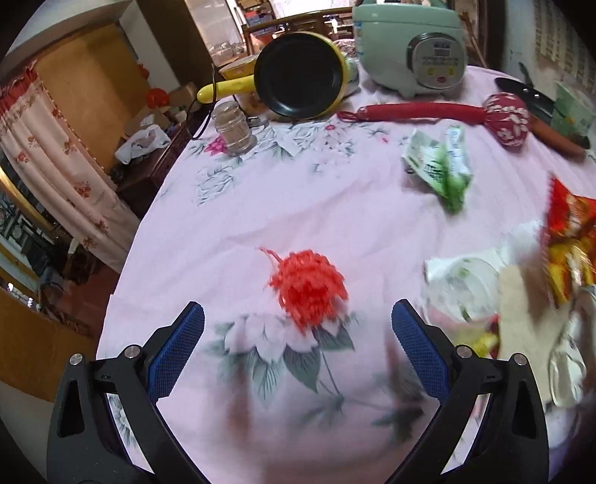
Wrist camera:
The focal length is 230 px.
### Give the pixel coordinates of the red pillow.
Can't see any red pillow

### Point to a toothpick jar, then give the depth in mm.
(234, 129), 303 mm

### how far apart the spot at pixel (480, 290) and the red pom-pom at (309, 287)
126 mm

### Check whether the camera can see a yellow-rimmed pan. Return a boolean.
True

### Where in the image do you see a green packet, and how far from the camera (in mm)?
(441, 163), 193 mm

